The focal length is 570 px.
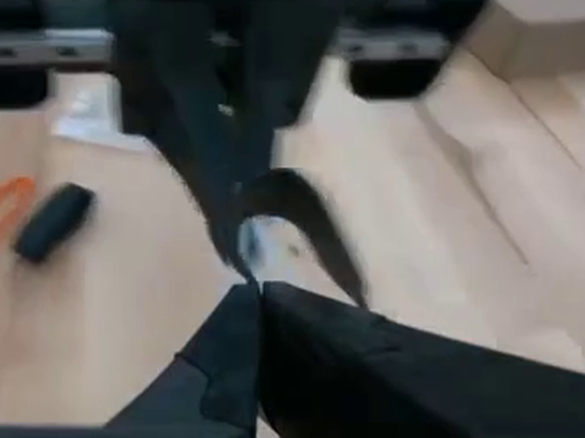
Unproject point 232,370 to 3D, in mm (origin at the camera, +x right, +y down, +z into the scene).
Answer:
(-8, 19, 71)

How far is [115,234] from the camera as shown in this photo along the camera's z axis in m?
0.350

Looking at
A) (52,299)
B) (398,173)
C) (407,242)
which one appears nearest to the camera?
(52,299)

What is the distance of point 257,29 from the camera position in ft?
0.569

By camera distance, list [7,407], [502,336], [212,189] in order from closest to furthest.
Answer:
[212,189] → [7,407] → [502,336]

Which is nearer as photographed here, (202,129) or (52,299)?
(202,129)

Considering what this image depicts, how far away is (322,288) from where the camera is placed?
34.5 centimetres

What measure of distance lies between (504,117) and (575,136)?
52 millimetres

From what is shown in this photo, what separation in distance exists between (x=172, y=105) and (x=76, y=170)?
242 millimetres

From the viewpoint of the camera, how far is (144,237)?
35.1cm

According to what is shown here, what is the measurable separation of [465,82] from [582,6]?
0.367 ft

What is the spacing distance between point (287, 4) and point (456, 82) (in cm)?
36.2

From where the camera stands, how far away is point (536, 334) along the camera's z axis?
1.129ft

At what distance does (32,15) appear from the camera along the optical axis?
0.568ft

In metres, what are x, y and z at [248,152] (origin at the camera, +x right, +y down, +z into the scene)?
(-0.013, -0.019, 0.167)

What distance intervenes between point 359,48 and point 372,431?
17.5 cm

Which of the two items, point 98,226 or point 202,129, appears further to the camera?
point 98,226

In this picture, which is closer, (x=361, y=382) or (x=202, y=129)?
(x=361, y=382)

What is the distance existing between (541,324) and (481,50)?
27.2 cm

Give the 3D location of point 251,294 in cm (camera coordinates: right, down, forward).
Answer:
(-0.7, 1.3, 9.9)

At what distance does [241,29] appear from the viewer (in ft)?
0.595

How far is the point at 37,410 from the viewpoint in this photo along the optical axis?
270 millimetres

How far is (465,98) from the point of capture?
49.1 cm
